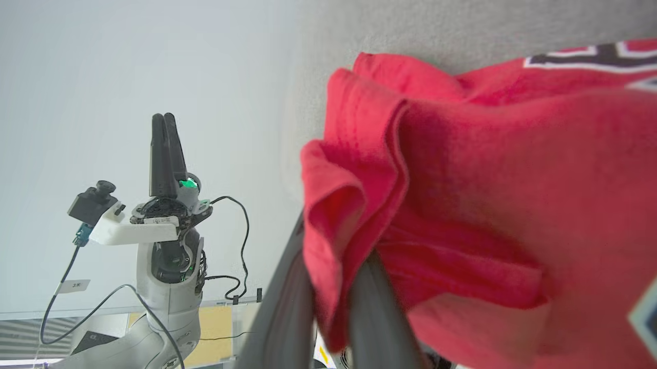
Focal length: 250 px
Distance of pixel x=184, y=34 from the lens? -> 589 millimetres
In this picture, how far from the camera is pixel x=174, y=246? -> 291 millimetres
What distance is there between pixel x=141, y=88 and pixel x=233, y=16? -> 291 millimetres
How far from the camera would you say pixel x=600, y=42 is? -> 99 millimetres
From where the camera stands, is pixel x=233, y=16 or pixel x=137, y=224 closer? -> pixel x=137, y=224
